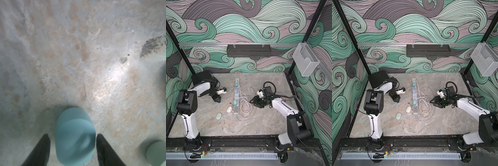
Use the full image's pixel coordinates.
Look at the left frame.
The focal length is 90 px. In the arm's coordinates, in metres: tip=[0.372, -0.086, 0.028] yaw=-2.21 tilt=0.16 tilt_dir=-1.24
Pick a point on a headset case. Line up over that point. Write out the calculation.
Headset case: pixel (75, 136)
Where the gripper would land: (72, 137)
Error right in the image: about 0.002 m
Error up in the image: about 0.011 m
Image right, in the arm's axes = (cos(yaw), sin(yaw)) = (cos(-2.21), sin(-2.21)) = (-0.597, -0.803)
Image up, in the arm's axes = (-sin(yaw), cos(yaw)) = (0.803, -0.597)
Move = error right * image right + error up * image up = 0.002 * (-0.597, -0.803) + 0.011 * (0.803, -0.597) = (0.008, -0.008) m
New position = tip + move = (0.372, -0.086) + (0.008, -0.008) = (0.380, -0.094) m
Length of the move = sqrt(0.008^2 + (-0.008)^2) = 0.011 m
Lined up before moving (within 0.02 m)? 0.011 < 0.02, so yes
